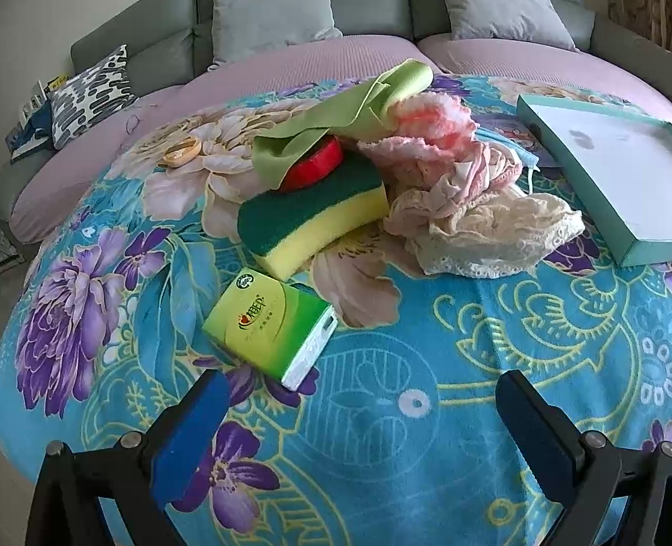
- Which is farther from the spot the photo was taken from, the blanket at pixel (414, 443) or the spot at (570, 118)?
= spot at (570, 118)
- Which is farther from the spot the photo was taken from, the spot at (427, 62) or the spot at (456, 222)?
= spot at (427, 62)
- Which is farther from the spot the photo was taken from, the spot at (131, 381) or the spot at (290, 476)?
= spot at (131, 381)
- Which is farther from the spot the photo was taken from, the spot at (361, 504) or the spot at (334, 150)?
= spot at (334, 150)
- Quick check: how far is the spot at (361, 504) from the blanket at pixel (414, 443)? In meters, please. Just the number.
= 0.037
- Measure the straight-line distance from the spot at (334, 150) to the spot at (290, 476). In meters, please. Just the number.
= 0.189
